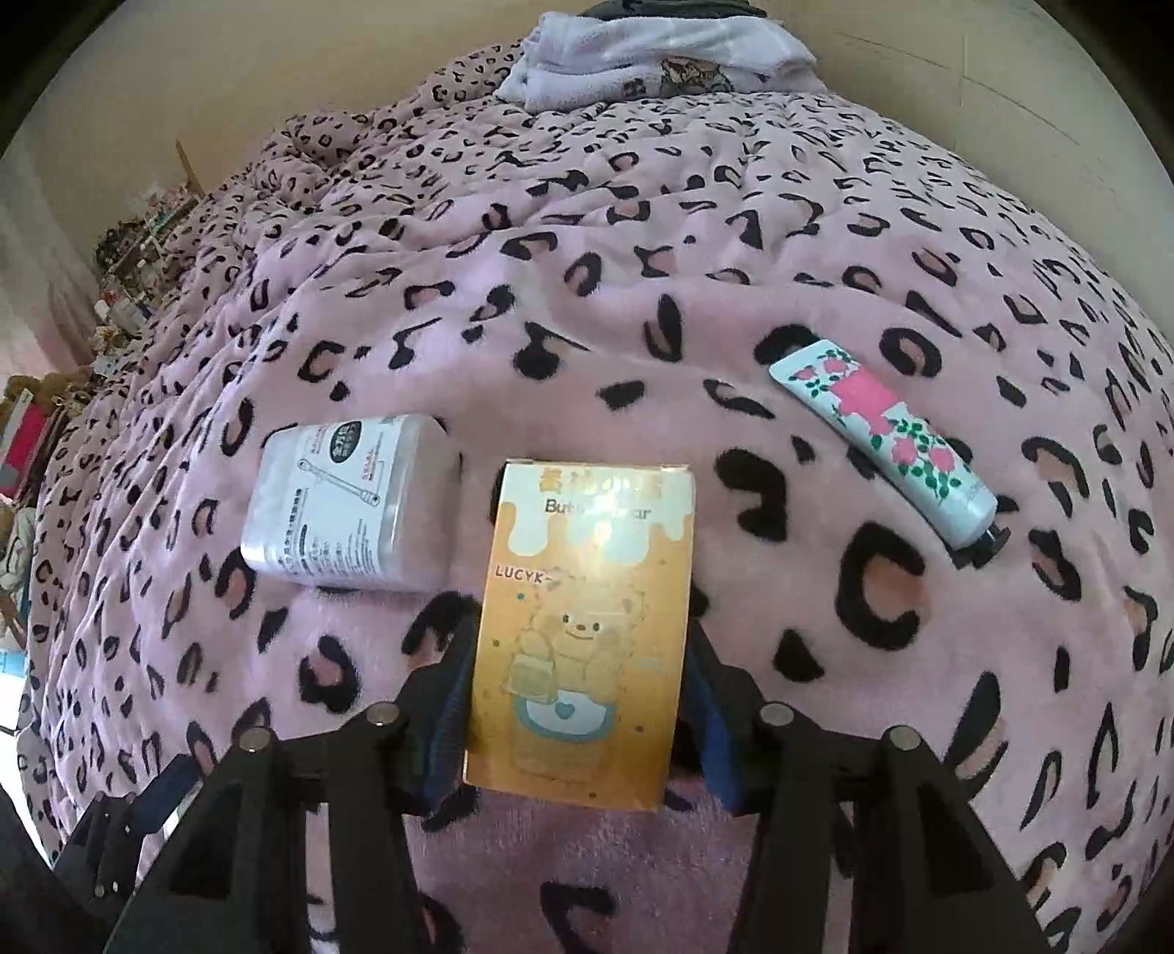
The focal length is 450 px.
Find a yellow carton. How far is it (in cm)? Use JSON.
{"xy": [580, 647], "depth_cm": 9.5}
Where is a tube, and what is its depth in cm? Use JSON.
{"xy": [821, 372], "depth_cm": 15.2}
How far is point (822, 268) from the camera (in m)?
0.18
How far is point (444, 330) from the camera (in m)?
0.20
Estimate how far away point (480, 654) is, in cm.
9.6
